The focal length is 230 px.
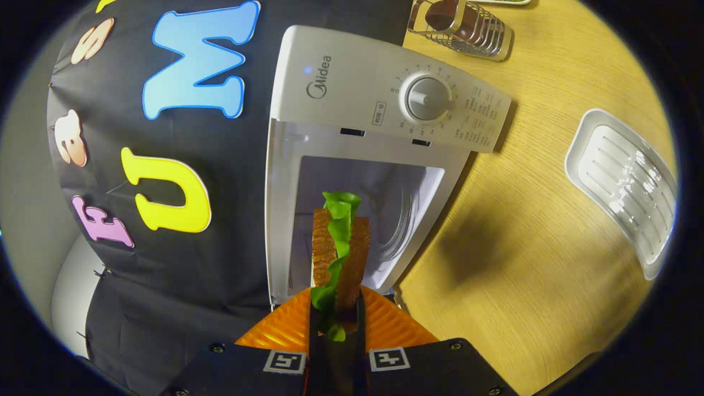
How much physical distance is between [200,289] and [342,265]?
90.1 cm

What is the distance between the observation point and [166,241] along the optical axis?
0.580 metres

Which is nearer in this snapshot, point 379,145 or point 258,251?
point 379,145

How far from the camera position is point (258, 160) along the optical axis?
1.727 ft

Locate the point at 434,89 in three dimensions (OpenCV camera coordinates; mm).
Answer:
(65, -94, 150)

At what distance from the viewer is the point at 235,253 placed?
667 mm

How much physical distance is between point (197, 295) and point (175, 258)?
205 mm

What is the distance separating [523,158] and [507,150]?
0.025 metres

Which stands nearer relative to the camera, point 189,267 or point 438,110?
point 438,110

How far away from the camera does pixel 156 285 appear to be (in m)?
0.592

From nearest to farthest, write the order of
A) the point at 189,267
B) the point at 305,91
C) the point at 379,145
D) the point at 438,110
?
the point at 305,91 → the point at 438,110 → the point at 379,145 → the point at 189,267

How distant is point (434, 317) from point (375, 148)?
1.080 ft

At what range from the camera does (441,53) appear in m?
0.301

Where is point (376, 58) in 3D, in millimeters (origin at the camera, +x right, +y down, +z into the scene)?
(19, -109, 130)

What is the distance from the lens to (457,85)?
0.515ft

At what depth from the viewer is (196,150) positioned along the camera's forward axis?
1.534 ft

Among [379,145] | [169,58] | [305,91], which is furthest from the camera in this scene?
[169,58]

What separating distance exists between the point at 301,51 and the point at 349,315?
7.12 inches

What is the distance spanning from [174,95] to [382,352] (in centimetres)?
63.2

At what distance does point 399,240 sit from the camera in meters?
0.357

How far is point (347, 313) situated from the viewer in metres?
0.111

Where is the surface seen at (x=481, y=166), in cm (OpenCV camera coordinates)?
(17.3, -4.5, 26.5)

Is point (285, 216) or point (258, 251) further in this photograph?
point (258, 251)
